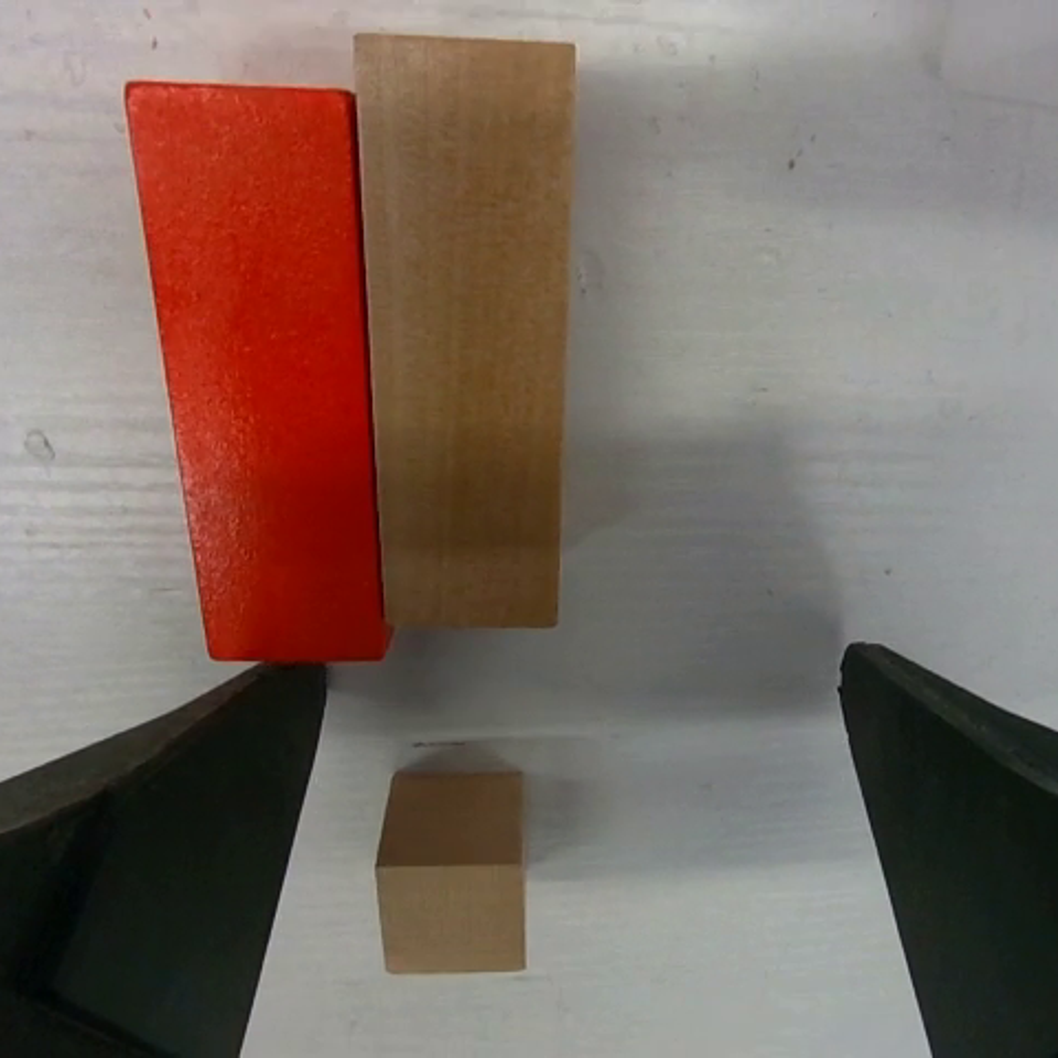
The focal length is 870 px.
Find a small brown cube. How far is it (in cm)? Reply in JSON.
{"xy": [452, 871], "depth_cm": 14.3}
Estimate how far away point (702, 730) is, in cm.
16.2
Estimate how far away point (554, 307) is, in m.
0.106
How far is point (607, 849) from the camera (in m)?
0.172
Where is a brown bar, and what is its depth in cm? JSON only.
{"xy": [463, 331], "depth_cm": 10.7}
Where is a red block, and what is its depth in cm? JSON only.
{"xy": [261, 364], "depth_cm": 10.6}
